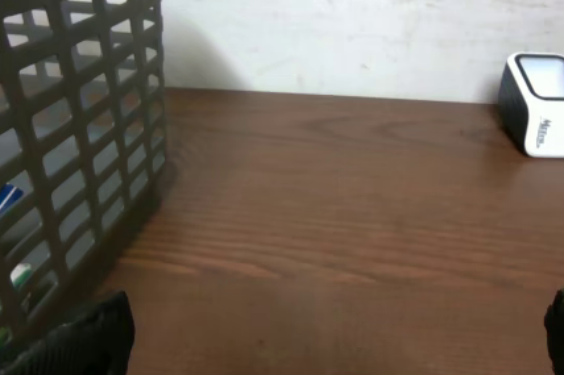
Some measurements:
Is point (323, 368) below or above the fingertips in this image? below
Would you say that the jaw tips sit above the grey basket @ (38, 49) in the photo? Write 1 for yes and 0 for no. 0
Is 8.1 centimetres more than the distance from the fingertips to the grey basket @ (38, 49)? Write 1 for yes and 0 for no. 0
